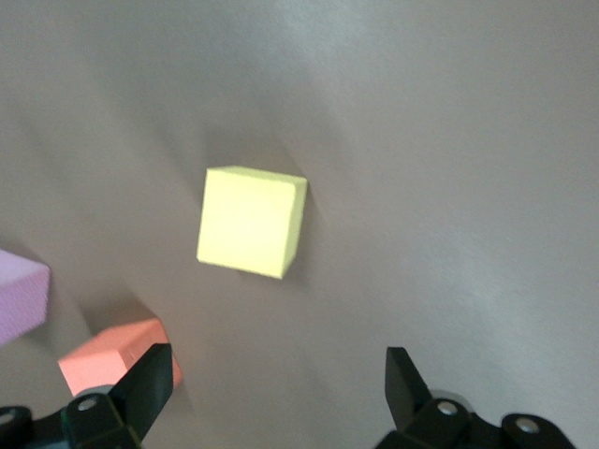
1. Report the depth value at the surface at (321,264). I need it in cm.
30.1
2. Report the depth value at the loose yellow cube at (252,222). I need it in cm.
24.1
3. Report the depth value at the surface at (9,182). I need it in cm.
33.0
